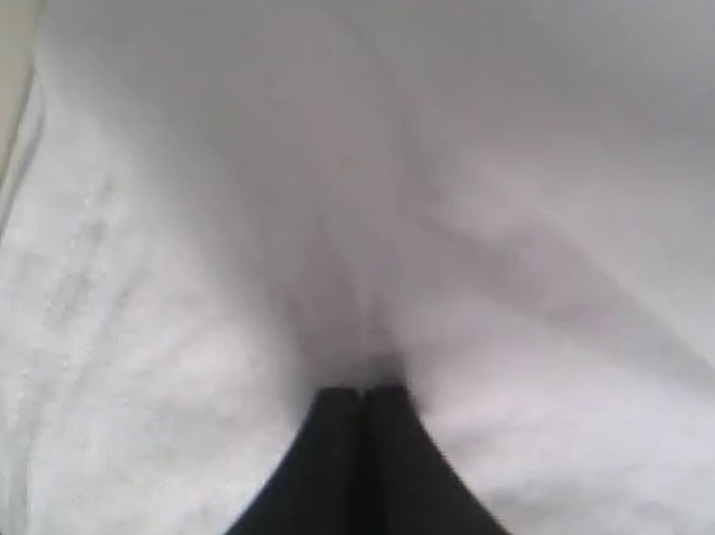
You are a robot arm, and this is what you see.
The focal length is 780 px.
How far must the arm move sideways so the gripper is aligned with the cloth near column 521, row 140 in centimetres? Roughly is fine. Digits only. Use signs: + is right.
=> 2
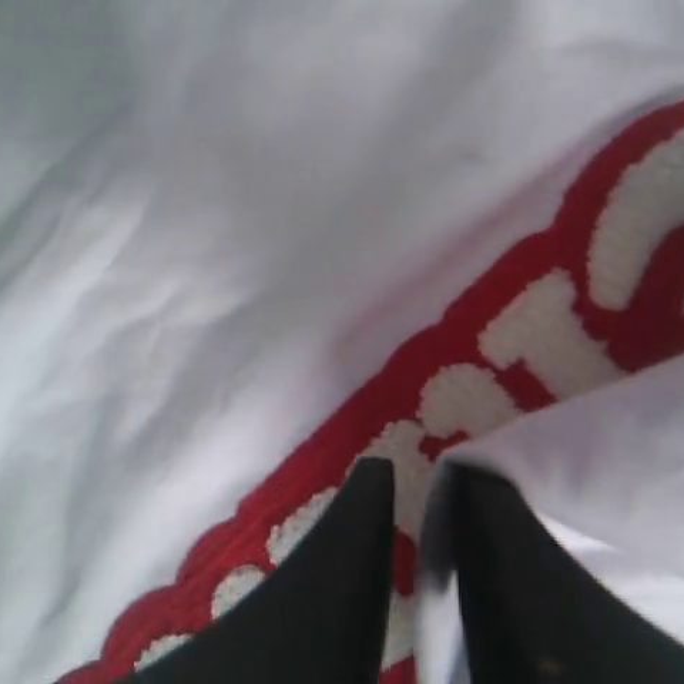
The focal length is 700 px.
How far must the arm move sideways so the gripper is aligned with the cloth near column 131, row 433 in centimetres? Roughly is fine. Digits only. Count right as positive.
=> -7
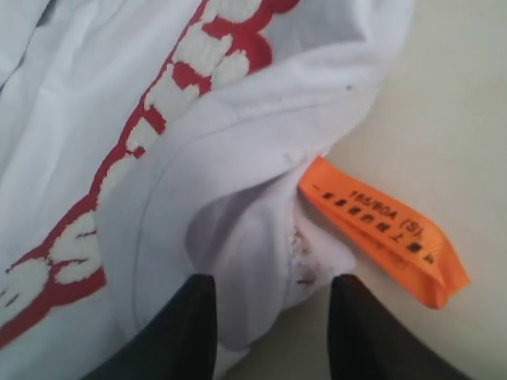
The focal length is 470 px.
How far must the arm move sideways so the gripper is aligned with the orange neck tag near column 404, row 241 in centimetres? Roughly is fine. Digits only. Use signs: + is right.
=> 3
